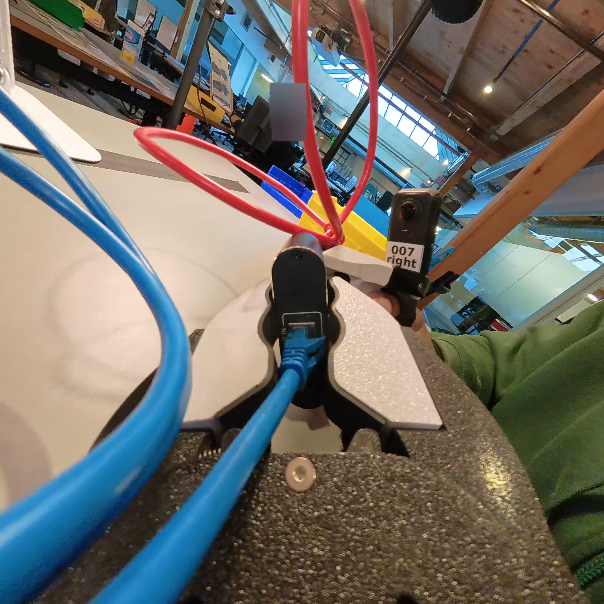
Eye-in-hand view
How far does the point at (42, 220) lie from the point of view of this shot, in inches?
7.6
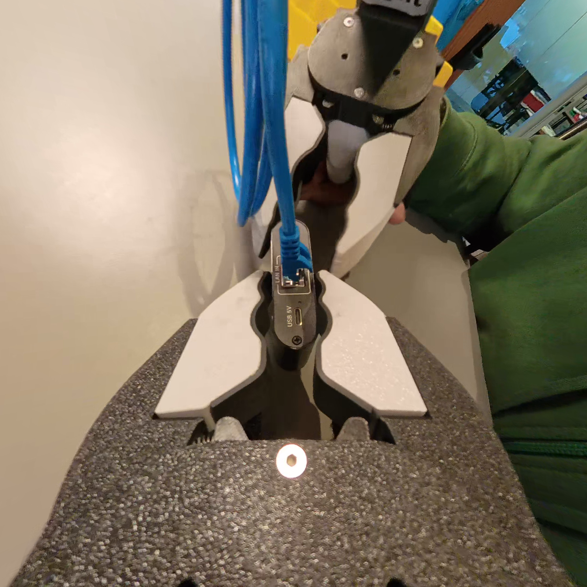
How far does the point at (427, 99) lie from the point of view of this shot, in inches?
5.5
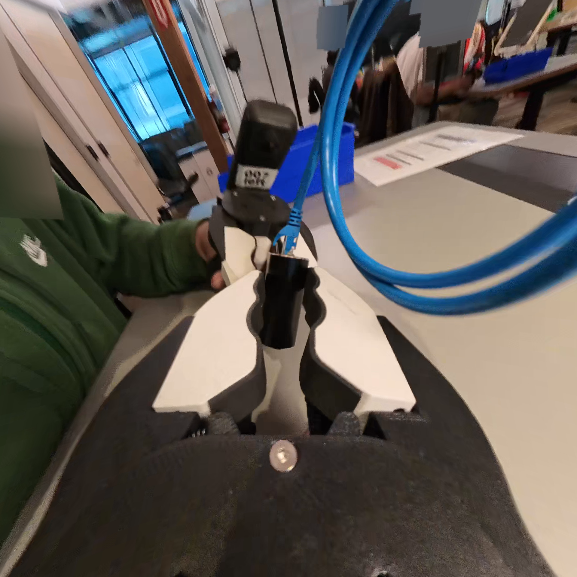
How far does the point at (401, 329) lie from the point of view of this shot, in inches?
8.7
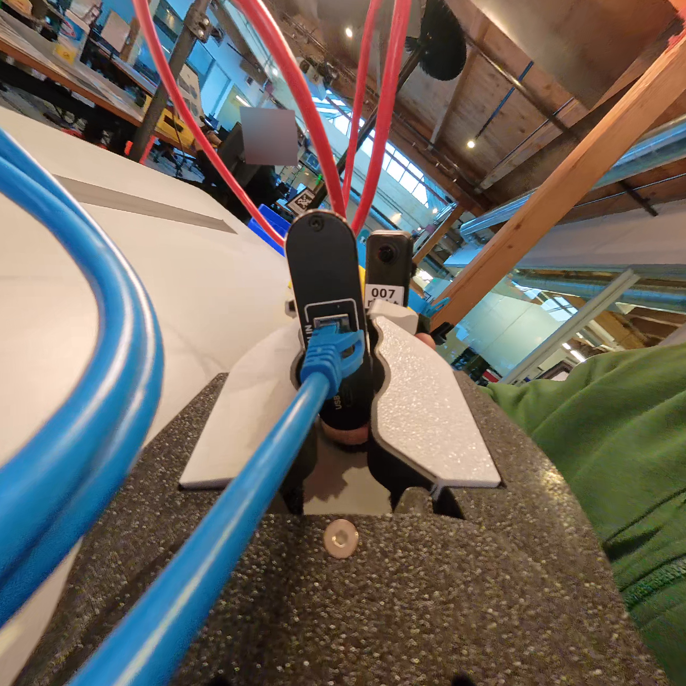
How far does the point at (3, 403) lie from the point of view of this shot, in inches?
4.9
